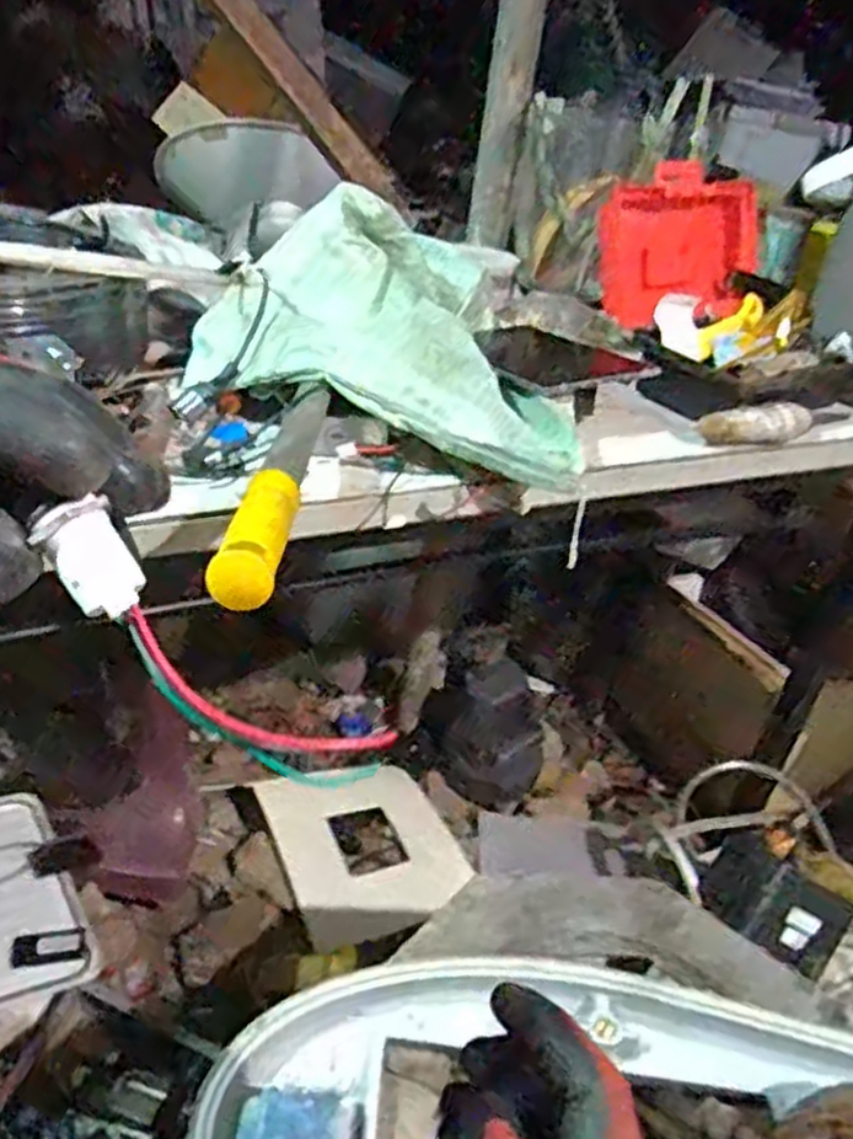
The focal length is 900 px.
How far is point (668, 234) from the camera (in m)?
0.892
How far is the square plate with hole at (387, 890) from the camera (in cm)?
122.3
